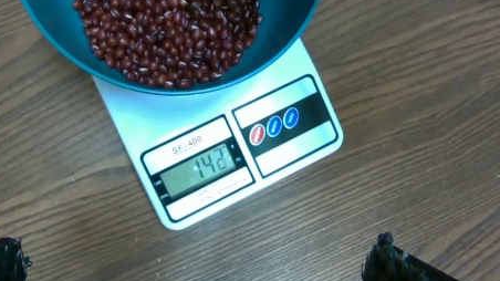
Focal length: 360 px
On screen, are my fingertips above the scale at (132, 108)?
no
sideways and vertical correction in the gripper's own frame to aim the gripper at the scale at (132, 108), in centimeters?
left 4.8 and down 2.5
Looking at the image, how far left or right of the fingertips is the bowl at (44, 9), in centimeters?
left 8.4
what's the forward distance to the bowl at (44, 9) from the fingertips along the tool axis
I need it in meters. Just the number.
0.133
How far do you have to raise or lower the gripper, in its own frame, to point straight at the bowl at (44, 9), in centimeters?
up 4.7
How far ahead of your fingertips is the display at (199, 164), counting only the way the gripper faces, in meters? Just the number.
0.154
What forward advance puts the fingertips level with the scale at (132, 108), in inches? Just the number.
6.5
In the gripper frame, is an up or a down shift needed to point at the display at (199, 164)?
down
